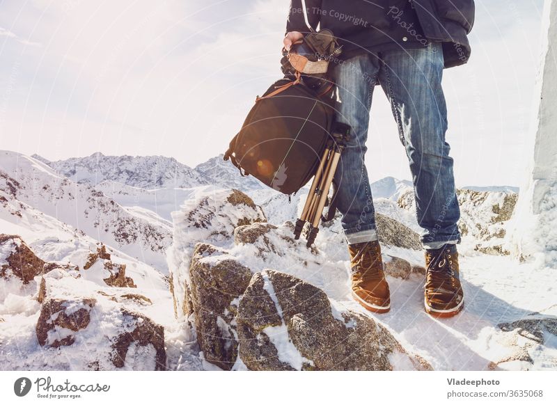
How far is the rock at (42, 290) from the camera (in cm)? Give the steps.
Endpoints: (44, 278), (40, 303)
Actual size ≈ 22.3 cm
Size in pixels = √((44 − 40)² + (303 − 278)²) = 25 px
Focal length ≈ 330 px
Distance from the camera = focal length × actual size ÷ size in pixels = 330 × 22.3 ÷ 25 = 294.4 cm
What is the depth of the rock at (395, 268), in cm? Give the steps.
Endpoints: (383, 264), (412, 270)
Actual size ≈ 25.0 cm
Size in pixels = √((412 − 383)² + (270 − 264)²) = 30 px
Distance from the camera = focal length × actual size ÷ size in pixels = 330 × 25.0 ÷ 30 = 275.0 cm
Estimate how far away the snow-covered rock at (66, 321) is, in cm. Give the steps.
Endpoints: (36, 322), (89, 322)
Actual size ≈ 30.1 cm
Size in pixels = 89 − 36 = 53 px
Distance from the camera = focal length × actual size ÷ size in pixels = 330 × 30.1 ÷ 53 = 187.4 cm
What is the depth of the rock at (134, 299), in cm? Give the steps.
Endpoints: (121, 294), (152, 302)
Actual size ≈ 27.4 cm
Size in pixels = √((152 − 121)² + (302 − 294)²) = 32 px
Distance from the camera = focal length × actual size ÷ size in pixels = 330 × 27.4 ÷ 32 = 282.6 cm
